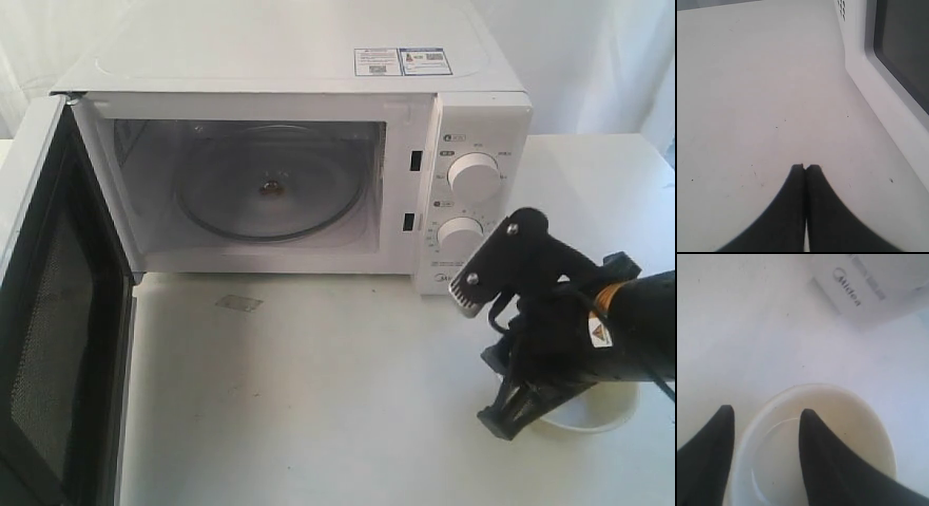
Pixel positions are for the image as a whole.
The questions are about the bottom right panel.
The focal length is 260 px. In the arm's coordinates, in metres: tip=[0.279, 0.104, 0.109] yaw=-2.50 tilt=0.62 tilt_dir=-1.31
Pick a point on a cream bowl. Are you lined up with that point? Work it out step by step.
Cream bowl: at (841, 427)
Spot straight below the gripper: (739, 434)
Offset right in the image ≈ 0.086 m
Offset up in the image ≈ 0.007 m
Image right, in the arm's axes = (cos(yaw), sin(yaw)) = (cos(-2.50), sin(-2.50)) = (-0.801, -0.598)
Image up, in the arm's axes = (-sin(yaw), cos(yaw)) = (0.598, -0.801)
Move = offset right · image right + offset up · image up = 0.086 · (-0.801, -0.598) + 0.007 · (0.598, -0.801) = (-0.065, -0.057) m
Target = tip + move = (0.279, 0.104) + (-0.065, -0.057) = (0.214, 0.047) m
Distance to move = √((-0.065)² + (-0.057)²) = 0.086 m
Lined up (within 0.02 m)? 0.086 ≥ 0.02, so no
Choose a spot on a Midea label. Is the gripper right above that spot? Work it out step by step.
Midea label: at (847, 286)
Spot straight below the gripper: (739, 434)
Offset right in the image ≈ 0.079 m
Offset up in the image ≈ 0.124 m
Image right, in the arm's axes = (cos(yaw), sin(yaw)) = (cos(-2.50), sin(-2.50)) = (-0.801, -0.598)
Image up, in the arm's axes = (-sin(yaw), cos(yaw)) = (0.598, -0.801)
Move = offset right · image right + offset up · image up = 0.079 · (-0.801, -0.598) + 0.124 · (0.598, -0.801) = (0.011, -0.147) m
Target = tip + move = (0.279, 0.104) + (0.011, -0.147) = (0.290, -0.043) m
Distance to move = √(0.011² + (-0.147)²) = 0.147 m
Lined up (within 0.02 m)? 0.147 ≥ 0.02, so no
